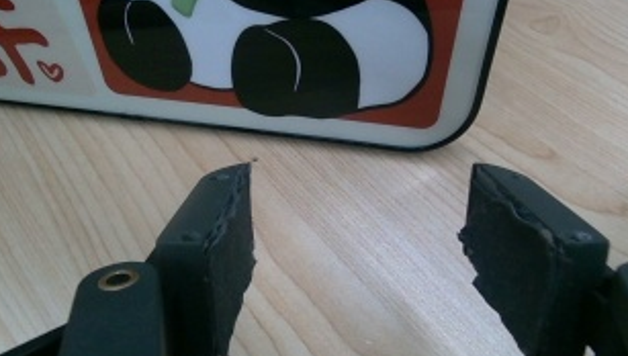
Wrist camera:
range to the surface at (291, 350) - 6.3 inches
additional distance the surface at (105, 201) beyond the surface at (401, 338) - 1.6 inches
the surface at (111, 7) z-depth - 6.6 inches
